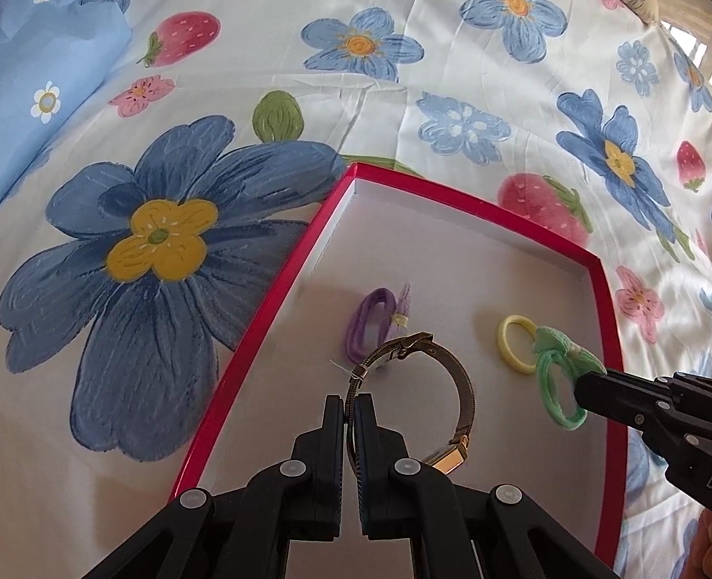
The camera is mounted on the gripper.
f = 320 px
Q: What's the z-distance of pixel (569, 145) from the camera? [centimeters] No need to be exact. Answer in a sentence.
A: In camera coordinates, pixel (569, 145) has a depth of 35 centimeters.
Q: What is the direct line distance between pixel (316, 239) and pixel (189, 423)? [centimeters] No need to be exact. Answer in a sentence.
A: The distance separating pixel (316, 239) and pixel (189, 423) is roughly 12 centimeters.
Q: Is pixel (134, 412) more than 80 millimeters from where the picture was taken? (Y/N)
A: Y
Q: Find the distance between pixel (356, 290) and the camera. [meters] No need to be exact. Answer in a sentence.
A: From the viewpoint of this photo, pixel (356, 290) is 0.19 meters away.
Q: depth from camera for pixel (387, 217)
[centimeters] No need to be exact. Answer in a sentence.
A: Along the camera's viewing axis, pixel (387, 217) is 23 centimeters out.
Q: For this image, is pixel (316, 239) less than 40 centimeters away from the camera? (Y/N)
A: Y
